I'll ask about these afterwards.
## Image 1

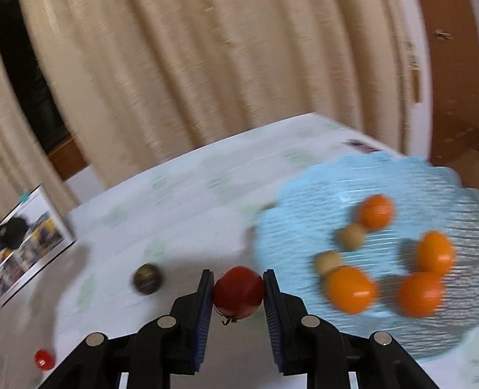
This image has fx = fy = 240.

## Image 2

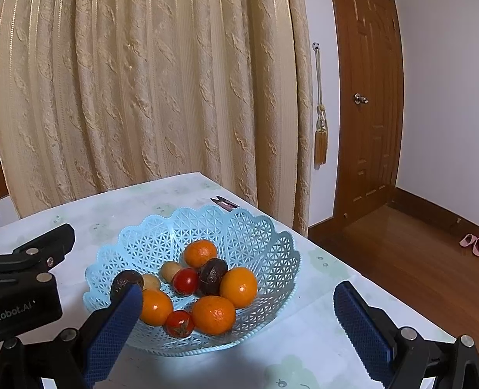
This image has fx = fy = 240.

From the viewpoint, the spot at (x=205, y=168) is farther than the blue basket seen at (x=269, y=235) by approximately 24 inches.
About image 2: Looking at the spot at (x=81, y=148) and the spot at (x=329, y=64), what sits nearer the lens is the spot at (x=81, y=148).
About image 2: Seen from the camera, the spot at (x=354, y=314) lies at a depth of 3 inches.
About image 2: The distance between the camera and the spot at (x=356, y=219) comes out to 70 inches.
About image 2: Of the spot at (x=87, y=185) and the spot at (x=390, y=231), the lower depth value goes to the spot at (x=87, y=185).
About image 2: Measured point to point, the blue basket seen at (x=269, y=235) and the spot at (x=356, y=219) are 70 inches apart.
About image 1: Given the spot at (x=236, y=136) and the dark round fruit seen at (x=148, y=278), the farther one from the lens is the spot at (x=236, y=136).
